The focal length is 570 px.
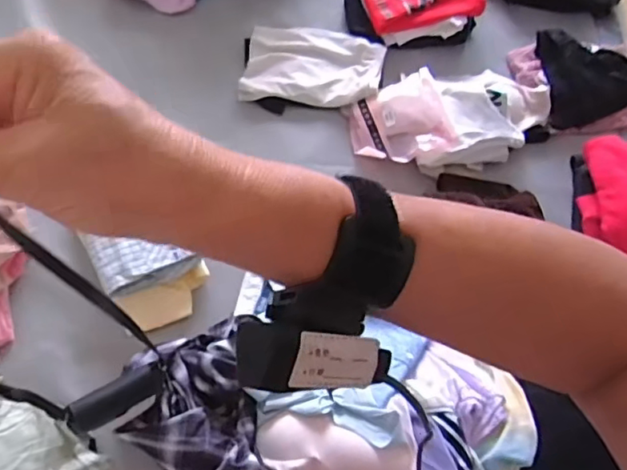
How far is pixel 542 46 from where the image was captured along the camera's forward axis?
114.4cm

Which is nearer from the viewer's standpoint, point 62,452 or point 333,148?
point 62,452

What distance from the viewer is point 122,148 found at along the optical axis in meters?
0.195

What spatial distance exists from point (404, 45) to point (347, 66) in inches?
5.03

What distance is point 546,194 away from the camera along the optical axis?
108.6 centimetres

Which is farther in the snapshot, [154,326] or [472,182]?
[472,182]

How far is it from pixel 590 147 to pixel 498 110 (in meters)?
0.168

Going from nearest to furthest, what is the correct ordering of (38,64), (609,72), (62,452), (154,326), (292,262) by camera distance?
(38,64) < (292,262) < (62,452) < (154,326) < (609,72)

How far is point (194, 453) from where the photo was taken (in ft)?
2.535

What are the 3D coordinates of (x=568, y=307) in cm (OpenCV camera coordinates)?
(11.5, 3.3, 26.5)

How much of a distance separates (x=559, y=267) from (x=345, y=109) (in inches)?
33.61

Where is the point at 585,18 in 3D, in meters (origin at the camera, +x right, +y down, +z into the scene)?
(0.542, -0.432, 1.175)

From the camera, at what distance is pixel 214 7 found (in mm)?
1161

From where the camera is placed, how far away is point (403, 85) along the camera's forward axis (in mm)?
1067

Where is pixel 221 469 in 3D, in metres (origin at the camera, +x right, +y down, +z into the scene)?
(-0.123, 0.311, 0.753)

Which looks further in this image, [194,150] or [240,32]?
[240,32]

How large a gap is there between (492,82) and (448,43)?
0.131 meters

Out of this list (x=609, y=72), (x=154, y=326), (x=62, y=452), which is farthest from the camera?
(x=609, y=72)

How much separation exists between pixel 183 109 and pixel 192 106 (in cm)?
1.9

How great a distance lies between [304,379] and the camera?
24.7 centimetres

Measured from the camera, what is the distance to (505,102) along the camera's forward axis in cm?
106.0

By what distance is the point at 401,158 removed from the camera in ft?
3.322

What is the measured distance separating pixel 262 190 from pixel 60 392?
2.537 feet
